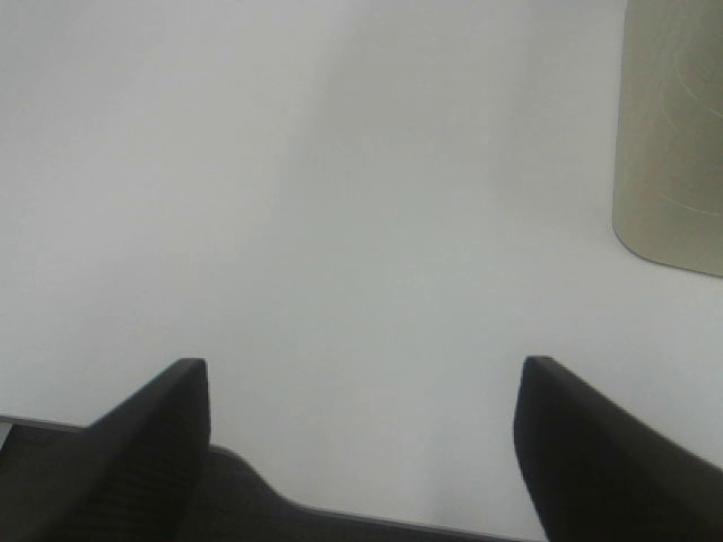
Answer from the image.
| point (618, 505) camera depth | 7.9 centimetres |
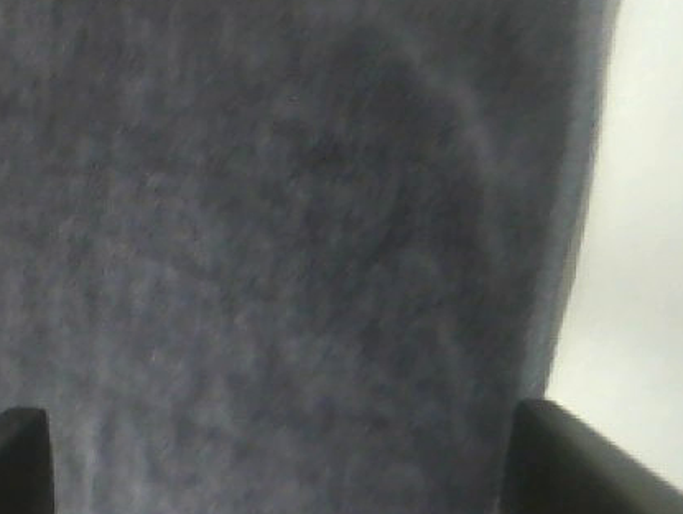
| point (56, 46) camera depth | 28.7 centimetres |
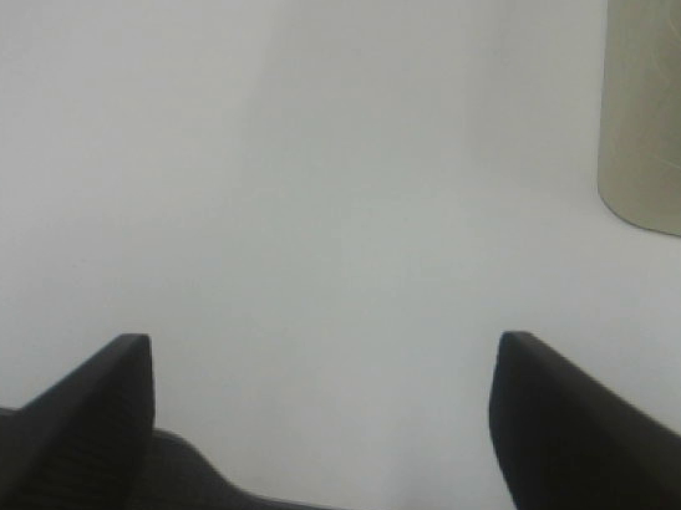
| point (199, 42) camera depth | 47.2 centimetres |
